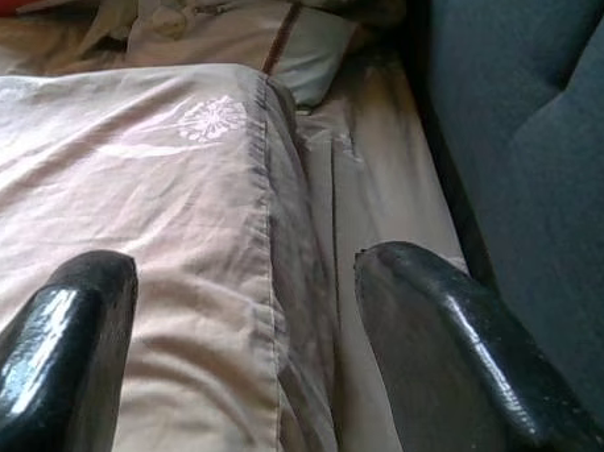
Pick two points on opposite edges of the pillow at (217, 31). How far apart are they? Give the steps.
Actual span ≈ 27.7 cm
Edge pixels: (138, 13), (341, 61)
Span in pixels = √((341 − 138)² + (61 − 13)²) = 209 px
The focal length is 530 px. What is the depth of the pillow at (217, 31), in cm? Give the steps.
Depth = focal length × actual span / span in pixels = 530 × 27.7 / 209 = 70.2 cm
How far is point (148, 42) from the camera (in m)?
0.713
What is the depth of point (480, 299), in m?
0.072
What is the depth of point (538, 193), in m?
0.375
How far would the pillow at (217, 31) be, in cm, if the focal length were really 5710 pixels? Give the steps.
Depth = focal length × actual span / span in pixels = 5710 × 27.7 / 209 = 756.8 cm
